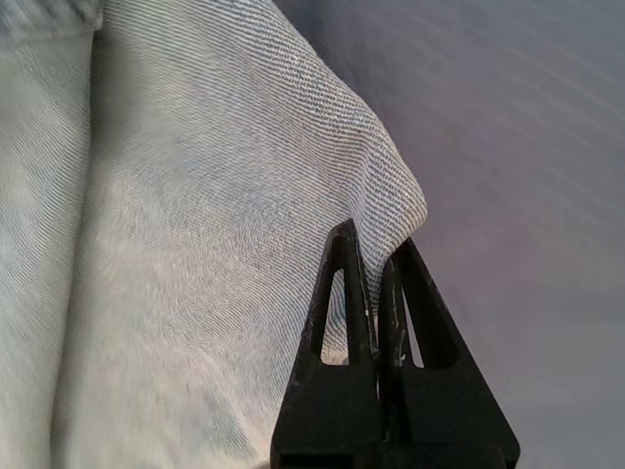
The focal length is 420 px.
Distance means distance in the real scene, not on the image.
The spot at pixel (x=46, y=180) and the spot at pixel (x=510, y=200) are 178 mm apart.
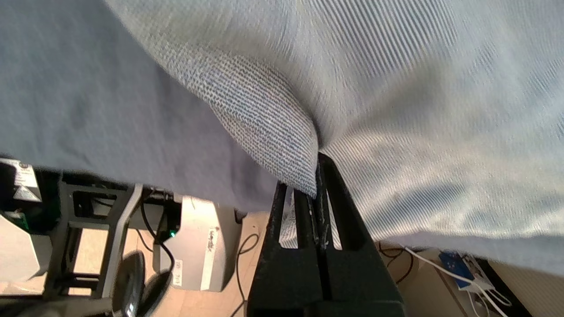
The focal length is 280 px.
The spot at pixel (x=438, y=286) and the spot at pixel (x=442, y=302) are 57 mm apart.
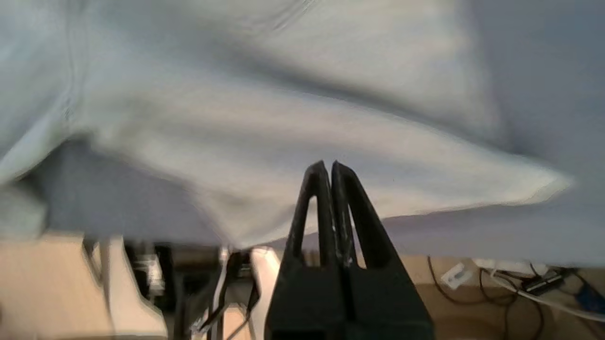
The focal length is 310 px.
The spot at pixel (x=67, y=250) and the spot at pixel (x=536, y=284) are 1652 mm apart.
